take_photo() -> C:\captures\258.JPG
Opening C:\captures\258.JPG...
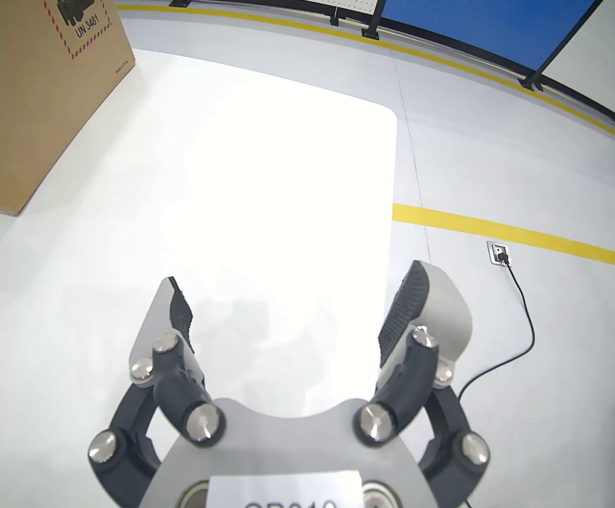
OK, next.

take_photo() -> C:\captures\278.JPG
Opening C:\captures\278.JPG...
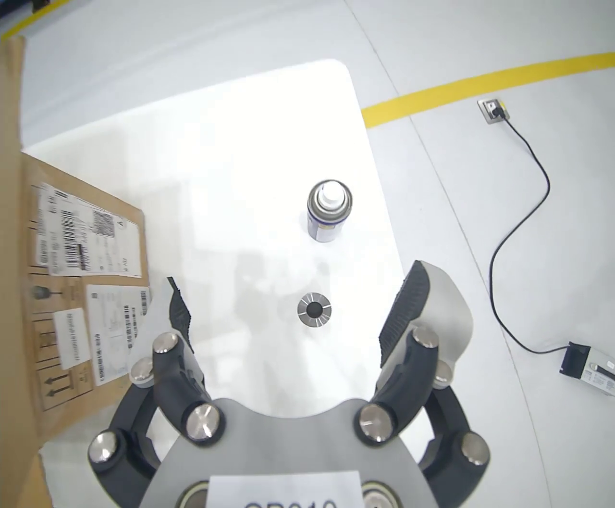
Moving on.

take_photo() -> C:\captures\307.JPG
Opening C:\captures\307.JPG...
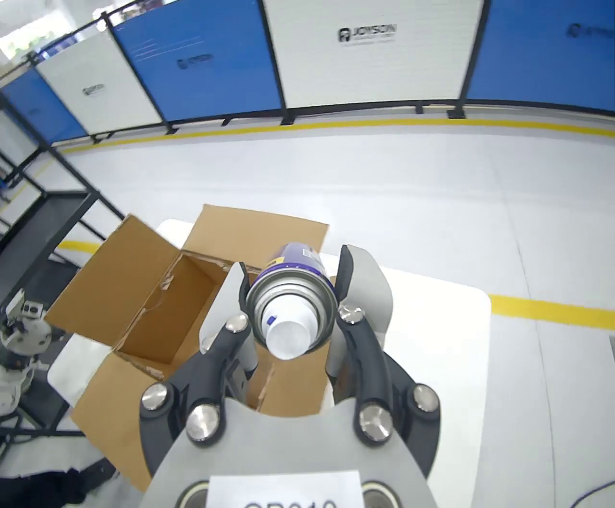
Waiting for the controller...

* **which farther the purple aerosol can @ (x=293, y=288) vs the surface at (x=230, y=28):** surface at (x=230, y=28)
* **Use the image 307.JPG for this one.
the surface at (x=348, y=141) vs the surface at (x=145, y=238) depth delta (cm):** 143
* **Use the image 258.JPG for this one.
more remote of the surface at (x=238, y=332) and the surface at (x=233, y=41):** surface at (x=233, y=41)
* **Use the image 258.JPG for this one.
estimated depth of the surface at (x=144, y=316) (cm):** 21
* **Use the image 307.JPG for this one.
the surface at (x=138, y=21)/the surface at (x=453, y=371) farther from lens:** surface at (x=138, y=21)
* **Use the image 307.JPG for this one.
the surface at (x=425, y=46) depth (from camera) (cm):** 152
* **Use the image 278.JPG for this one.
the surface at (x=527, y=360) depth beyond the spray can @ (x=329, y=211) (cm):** 55
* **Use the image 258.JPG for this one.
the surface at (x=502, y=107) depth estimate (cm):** 157
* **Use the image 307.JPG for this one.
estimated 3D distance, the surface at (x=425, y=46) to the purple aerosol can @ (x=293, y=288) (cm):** 231
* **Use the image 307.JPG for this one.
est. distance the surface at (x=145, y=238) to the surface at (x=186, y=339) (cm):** 26
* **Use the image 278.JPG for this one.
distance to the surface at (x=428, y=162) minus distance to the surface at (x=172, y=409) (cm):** 83
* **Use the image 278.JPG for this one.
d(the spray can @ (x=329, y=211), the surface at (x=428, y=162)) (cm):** 91
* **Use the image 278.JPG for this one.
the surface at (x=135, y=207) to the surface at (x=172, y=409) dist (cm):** 32
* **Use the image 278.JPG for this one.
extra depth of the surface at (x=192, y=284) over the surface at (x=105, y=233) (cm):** 6
